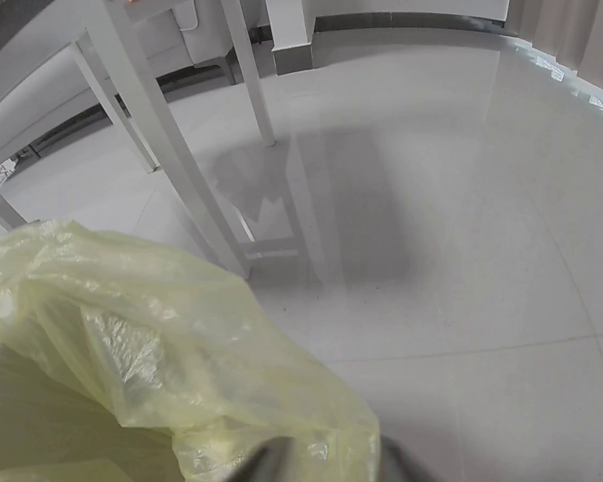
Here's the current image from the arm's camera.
Prompt: What's the range from the camera to the spot at (210,156) (cm)?
Response: 68.9 cm

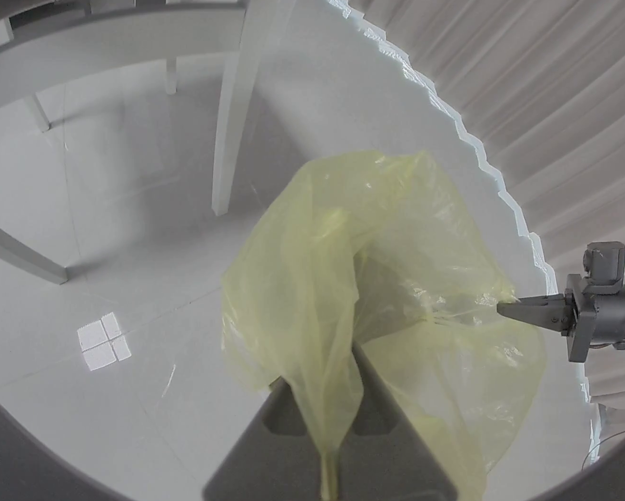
Prompt: What's the range from the camera to the spot at (364,62) (cm)?
Response: 89.8 cm

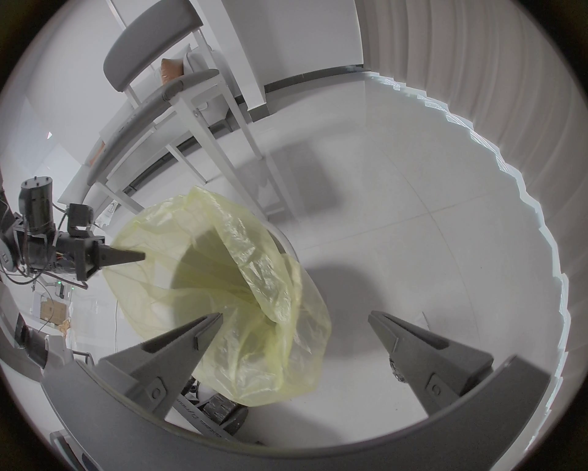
Prompt: What's the range from the camera to the spot at (311,135) (cm)?
Response: 69.8 cm

